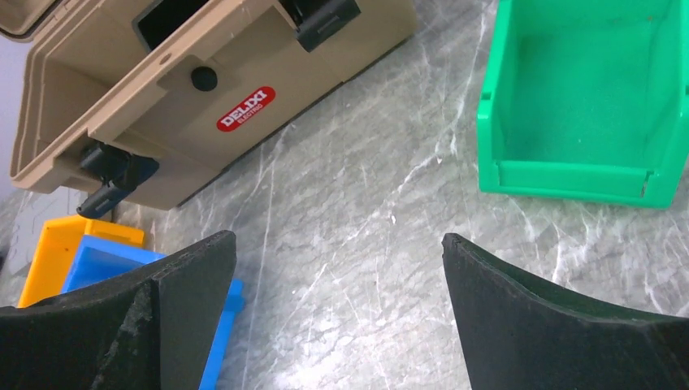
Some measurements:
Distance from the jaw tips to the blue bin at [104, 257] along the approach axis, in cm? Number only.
10
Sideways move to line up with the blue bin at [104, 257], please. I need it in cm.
left: 26
